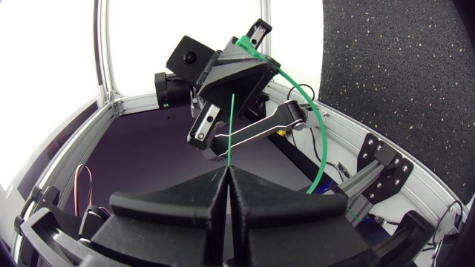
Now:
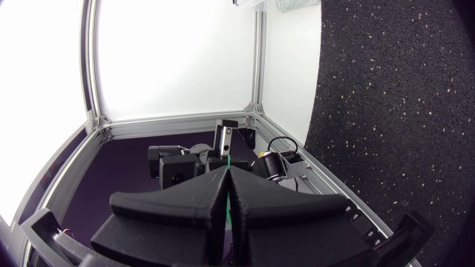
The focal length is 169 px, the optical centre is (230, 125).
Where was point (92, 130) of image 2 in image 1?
[103, 103]
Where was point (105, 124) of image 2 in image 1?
[117, 99]
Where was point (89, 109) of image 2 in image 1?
[100, 84]
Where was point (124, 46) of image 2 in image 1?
[136, 21]
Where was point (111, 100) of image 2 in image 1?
[123, 74]
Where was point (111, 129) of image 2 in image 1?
[123, 103]
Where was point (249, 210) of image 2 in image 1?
on the gripper
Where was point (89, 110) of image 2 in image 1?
[100, 84]
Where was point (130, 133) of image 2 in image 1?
[143, 106]
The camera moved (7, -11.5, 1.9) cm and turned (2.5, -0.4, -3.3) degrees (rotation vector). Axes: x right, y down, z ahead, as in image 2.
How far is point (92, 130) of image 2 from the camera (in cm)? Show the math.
Same point in image 1: (103, 103)
Lens distortion: too large to triangulate
Estimated depth ~ 54.7 cm
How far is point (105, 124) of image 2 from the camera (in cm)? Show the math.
Same point in image 1: (117, 99)
Lens distortion: too large to triangulate
Estimated depth ~ 60.3 cm
